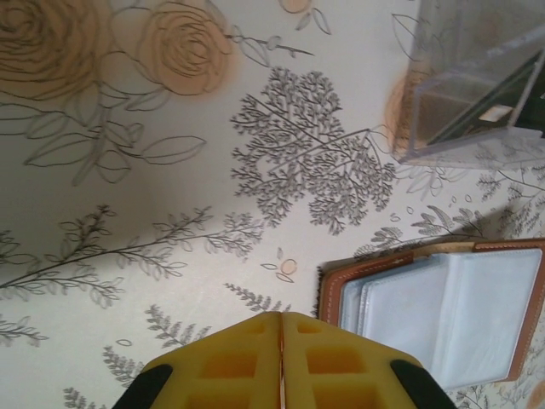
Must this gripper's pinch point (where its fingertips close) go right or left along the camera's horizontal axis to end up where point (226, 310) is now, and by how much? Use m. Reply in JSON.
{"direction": "left", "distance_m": 0.021}

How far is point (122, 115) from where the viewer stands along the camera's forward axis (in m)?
0.098

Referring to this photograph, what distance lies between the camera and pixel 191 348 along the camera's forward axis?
7.0 cm

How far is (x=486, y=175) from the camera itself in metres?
0.192

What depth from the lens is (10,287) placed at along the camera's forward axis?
0.096 metres

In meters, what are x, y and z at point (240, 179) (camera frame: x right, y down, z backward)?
(-0.013, -0.009, -0.121)

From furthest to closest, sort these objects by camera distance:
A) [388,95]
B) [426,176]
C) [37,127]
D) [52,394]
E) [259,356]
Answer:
[426,176] > [388,95] > [52,394] > [37,127] > [259,356]

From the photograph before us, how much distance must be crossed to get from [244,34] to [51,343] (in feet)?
0.387

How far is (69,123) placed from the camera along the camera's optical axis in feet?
0.303

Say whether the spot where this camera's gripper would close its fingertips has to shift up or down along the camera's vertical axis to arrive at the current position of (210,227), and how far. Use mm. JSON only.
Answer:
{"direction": "up", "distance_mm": 26}

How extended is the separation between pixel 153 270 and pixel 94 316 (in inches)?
0.93

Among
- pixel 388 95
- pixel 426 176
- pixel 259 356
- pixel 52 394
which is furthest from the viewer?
pixel 426 176

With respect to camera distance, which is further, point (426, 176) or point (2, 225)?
point (426, 176)

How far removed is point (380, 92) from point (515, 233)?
16.4 cm

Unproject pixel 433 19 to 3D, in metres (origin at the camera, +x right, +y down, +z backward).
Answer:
(0.069, -0.081, -0.143)

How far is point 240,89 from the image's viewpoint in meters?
0.112

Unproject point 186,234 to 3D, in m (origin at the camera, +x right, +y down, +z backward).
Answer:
(-0.031, 0.010, -0.117)

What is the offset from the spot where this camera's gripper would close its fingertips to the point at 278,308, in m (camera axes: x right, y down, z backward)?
(0.000, 0.011, -0.052)

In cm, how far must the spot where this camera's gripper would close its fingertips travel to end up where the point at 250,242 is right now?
4.3

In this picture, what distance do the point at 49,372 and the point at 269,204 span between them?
93 millimetres

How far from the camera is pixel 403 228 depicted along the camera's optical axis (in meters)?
0.170

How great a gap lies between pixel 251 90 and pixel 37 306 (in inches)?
3.81

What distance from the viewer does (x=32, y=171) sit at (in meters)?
0.091

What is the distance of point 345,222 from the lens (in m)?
0.150

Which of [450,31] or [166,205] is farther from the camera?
[450,31]

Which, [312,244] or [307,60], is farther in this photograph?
[312,244]
